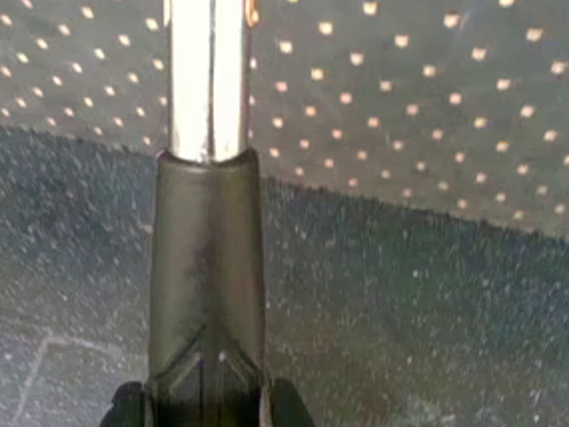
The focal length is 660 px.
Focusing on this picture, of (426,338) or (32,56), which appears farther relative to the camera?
(426,338)

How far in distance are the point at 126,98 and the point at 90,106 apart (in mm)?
24

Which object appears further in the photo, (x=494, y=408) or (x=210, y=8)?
(x=494, y=408)

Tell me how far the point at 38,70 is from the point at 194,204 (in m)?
0.242

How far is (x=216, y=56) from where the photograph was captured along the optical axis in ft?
0.244

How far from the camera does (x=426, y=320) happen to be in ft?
1.023

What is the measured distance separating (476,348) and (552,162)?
0.090 meters

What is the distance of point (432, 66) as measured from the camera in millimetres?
238

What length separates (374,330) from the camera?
0.309m

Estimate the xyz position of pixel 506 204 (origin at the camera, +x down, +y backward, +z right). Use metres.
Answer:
(-0.004, -0.312, 0.099)

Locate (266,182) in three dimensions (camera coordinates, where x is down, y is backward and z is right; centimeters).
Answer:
(-1.6, -33.5, -1.0)

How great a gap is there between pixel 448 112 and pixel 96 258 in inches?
6.94

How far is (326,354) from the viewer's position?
11.97 inches

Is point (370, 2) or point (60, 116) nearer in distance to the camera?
point (370, 2)

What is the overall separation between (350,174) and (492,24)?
0.375 ft

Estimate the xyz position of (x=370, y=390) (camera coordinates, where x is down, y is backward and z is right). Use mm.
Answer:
(78, -299, 37)

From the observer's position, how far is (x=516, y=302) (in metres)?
0.316

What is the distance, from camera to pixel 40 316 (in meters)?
0.304

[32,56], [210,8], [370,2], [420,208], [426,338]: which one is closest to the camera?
[210,8]

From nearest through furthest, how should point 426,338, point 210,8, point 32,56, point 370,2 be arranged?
point 210,8, point 370,2, point 32,56, point 426,338

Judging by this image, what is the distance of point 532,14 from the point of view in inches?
8.21

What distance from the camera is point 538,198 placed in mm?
301

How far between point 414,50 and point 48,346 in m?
0.207
